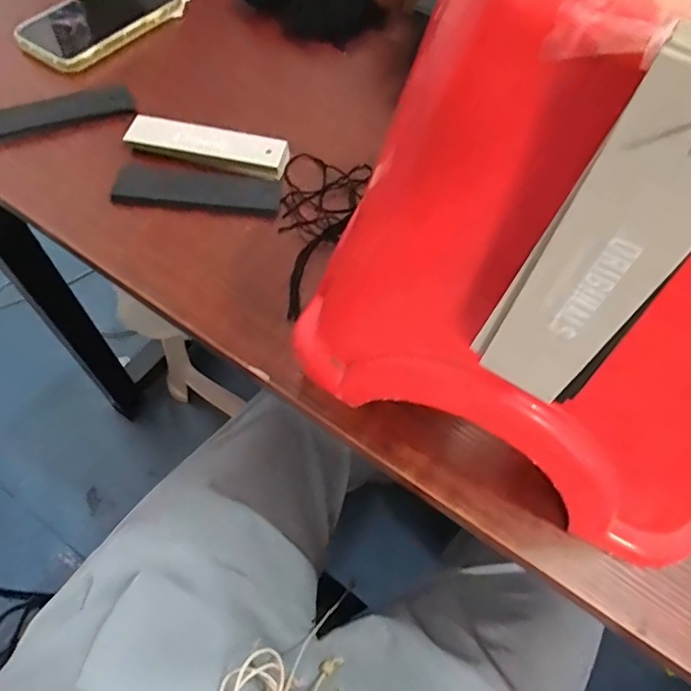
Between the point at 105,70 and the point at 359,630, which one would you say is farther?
the point at 105,70

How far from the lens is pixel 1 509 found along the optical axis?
101.2cm

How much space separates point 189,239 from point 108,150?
13.3 cm

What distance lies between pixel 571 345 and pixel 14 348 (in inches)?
48.01

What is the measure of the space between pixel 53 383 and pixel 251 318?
914 millimetres

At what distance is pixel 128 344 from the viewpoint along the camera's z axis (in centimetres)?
114.7

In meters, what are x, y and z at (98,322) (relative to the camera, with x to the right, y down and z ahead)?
(-0.536, -0.050, 1.100)

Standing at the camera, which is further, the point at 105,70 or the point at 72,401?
the point at 72,401

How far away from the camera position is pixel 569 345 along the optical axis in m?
0.182

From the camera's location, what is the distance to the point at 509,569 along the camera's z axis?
503mm

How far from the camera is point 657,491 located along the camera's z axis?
267 mm

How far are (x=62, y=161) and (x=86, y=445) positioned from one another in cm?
79.1

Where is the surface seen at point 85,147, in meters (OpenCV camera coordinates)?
(-0.219, -0.166, 0.431)

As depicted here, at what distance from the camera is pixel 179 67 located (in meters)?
0.563

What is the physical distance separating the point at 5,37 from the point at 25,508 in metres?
0.878

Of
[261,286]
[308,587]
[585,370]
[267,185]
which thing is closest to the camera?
[585,370]

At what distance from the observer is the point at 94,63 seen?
482mm

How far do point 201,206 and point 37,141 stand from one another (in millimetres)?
162

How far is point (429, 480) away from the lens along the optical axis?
11.65 inches

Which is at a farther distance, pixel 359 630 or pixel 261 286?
pixel 359 630

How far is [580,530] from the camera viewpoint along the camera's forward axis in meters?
0.283

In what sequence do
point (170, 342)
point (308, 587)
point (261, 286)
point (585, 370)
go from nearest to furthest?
1. point (585, 370)
2. point (261, 286)
3. point (308, 587)
4. point (170, 342)

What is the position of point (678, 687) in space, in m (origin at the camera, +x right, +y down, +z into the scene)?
(0.534, 0.550, 0.835)
